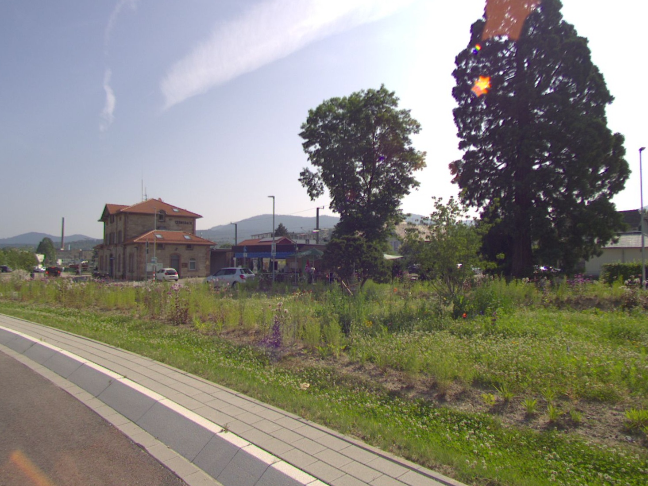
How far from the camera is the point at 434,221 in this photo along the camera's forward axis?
35.7 feet

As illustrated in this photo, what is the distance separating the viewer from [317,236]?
67484 mm

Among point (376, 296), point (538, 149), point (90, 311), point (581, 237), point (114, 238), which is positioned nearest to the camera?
point (90, 311)

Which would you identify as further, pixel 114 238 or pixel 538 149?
pixel 114 238

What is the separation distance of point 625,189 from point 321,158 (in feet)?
78.3

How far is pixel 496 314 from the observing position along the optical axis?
7.88 meters

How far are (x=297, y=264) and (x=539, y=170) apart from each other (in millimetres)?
21874

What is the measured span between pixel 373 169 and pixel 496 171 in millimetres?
9845

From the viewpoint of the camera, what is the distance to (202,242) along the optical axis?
56972mm

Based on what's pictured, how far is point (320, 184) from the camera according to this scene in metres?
41.6

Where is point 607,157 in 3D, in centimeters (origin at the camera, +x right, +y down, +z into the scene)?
(2065, -605, 3317)

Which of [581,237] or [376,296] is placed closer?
[376,296]

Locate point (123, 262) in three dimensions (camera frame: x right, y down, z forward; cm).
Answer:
(-2595, 240, 5604)

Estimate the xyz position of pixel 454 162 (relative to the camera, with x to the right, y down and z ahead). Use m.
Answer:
(11.63, -7.00, 40.08)

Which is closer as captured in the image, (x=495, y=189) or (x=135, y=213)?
(x=495, y=189)

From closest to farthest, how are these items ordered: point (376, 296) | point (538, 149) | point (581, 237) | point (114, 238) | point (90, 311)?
1. point (90, 311)
2. point (376, 296)
3. point (538, 149)
4. point (581, 237)
5. point (114, 238)

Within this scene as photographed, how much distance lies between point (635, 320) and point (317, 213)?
191 feet

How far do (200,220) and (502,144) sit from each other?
1652 inches

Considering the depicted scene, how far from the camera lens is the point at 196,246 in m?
55.2

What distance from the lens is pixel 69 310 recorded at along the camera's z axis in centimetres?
1310

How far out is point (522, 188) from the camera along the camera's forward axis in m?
33.8

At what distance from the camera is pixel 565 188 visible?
33959 millimetres

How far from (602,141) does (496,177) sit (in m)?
7.21
